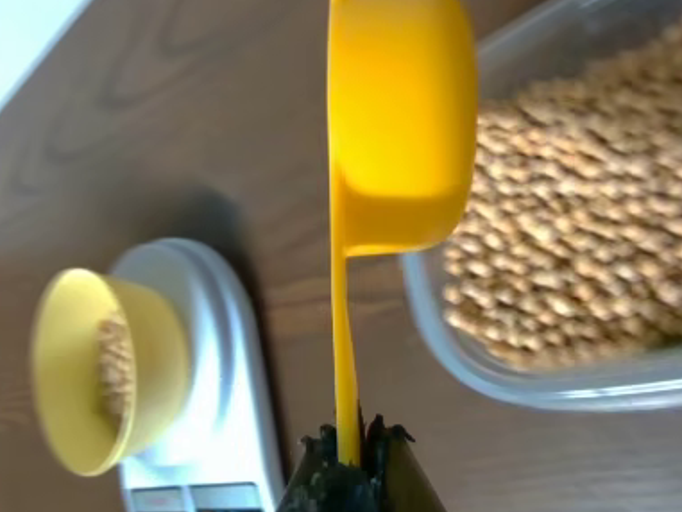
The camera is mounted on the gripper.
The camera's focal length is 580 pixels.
In this photo, of the spot at x=2, y=224 and the spot at x=310, y=99, the more distant one is the spot at x=2, y=224.
Looking at the spot at x=536, y=446 and the spot at x=40, y=450, what sits nearer the lens is the spot at x=536, y=446.
The distance from the camera to the spot at x=389, y=469 comes out to 77 mm.
Taking depth into account, the spot at x=40, y=450 and the spot at x=310, y=99 are 439 mm apart.
Of the spot at x=88, y=135 and the spot at x=541, y=142, the camera is farther from the spot at x=88, y=135.
From the spot at x=389, y=469 to the spot at x=541, y=142 it is 153 mm.
